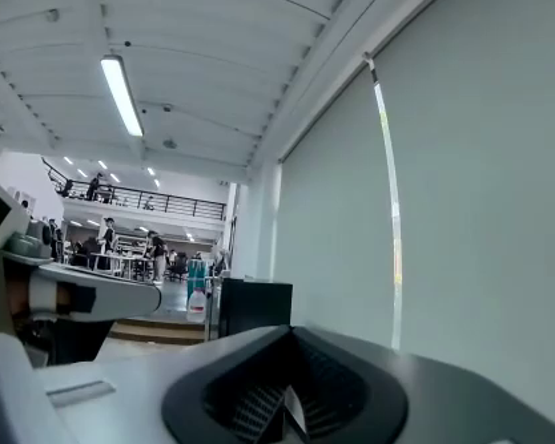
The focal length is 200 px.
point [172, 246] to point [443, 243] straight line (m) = 5.56
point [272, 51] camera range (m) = 1.48
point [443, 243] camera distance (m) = 0.61
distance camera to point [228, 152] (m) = 3.21
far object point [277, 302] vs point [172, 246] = point [172, 246]
